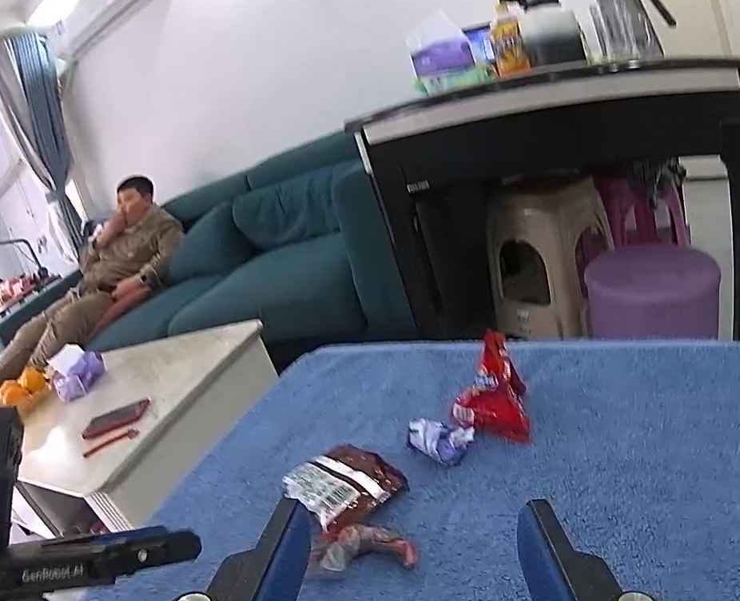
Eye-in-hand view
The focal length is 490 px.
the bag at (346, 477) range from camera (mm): 386
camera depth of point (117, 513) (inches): 28
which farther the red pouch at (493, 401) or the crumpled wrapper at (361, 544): red pouch
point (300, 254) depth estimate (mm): 1682
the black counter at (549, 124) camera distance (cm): 75
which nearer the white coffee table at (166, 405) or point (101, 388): white coffee table at (166, 405)
